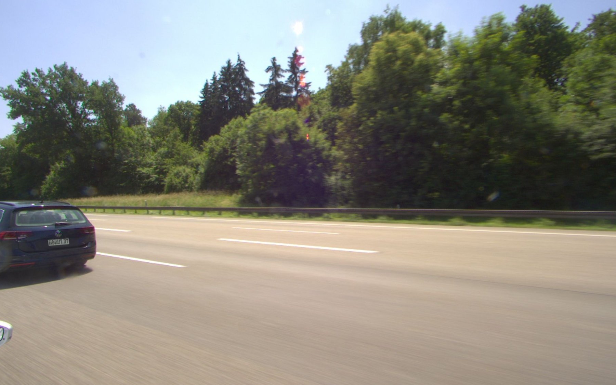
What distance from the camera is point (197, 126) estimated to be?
7431 centimetres

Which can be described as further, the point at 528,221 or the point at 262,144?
the point at 262,144

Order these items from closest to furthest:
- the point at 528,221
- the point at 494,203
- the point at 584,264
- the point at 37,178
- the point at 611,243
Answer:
the point at 584,264 < the point at 611,243 < the point at 528,221 < the point at 494,203 < the point at 37,178

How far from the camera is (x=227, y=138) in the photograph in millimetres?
46570

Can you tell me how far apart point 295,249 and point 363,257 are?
2.24 m

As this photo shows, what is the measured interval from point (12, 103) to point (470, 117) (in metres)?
67.2

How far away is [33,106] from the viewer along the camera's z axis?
188ft

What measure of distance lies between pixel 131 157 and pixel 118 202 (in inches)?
680

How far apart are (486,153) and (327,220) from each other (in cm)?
1138

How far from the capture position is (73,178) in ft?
202

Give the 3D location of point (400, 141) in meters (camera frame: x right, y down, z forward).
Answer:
(6.32, -3.32, 22.85)

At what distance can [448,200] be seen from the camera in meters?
21.8

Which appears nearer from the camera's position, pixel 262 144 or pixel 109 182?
pixel 262 144

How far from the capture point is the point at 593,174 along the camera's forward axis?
18.5 m

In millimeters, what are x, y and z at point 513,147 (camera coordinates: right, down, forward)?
(12101, -2533, 19748)

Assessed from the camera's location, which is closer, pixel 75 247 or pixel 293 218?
pixel 75 247

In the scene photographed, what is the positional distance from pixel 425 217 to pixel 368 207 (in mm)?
4144

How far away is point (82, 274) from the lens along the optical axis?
6.64 meters

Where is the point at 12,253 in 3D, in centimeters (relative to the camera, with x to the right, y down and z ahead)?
(-475, 95, 543)

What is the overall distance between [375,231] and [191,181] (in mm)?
38697

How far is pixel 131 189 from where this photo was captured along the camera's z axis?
5539 cm

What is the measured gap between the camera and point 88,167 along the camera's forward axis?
6238cm

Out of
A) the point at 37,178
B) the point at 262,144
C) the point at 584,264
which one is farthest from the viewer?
the point at 37,178
